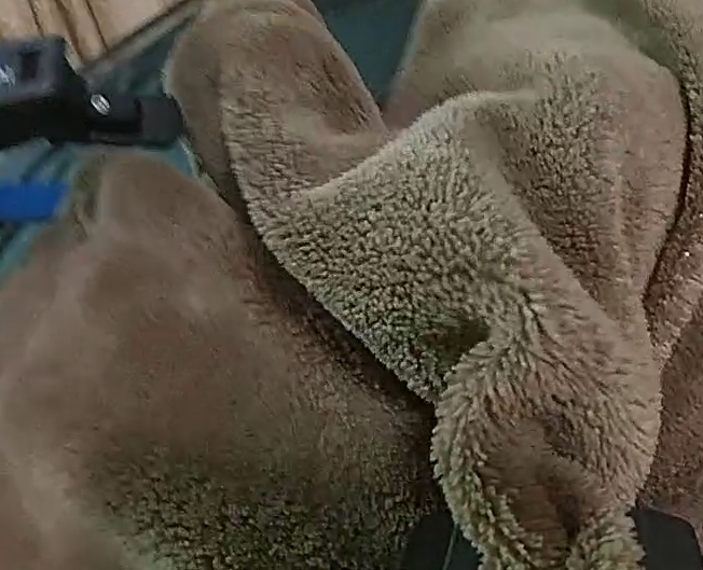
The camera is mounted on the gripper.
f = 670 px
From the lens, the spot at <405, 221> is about 10.4 cm away.
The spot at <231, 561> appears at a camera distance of 11.0 cm.
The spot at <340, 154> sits 12.4 cm from the camera.
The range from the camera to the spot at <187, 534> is 11.3 cm.
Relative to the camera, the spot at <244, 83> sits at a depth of 13.2 cm.
